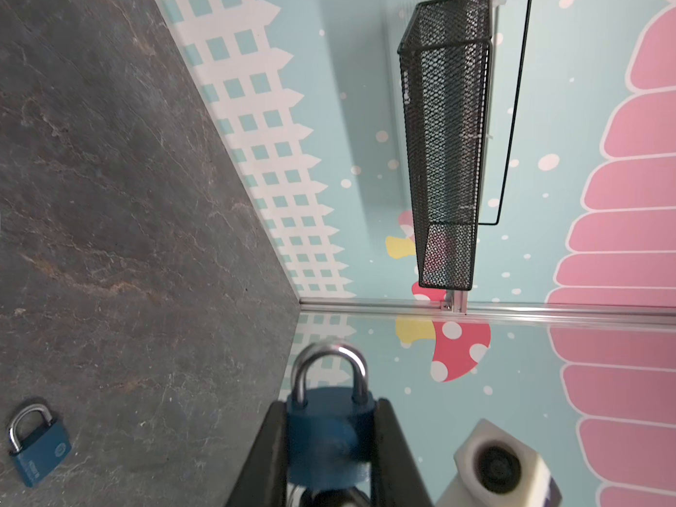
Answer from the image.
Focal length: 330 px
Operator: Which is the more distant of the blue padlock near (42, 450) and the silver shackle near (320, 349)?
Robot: Checking the blue padlock near (42, 450) against the silver shackle near (320, 349), the farther from the camera turns out to be the blue padlock.
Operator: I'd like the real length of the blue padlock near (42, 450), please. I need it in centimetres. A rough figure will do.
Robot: Along its longest axis, the blue padlock near (42, 450) measures 6 centimeters.
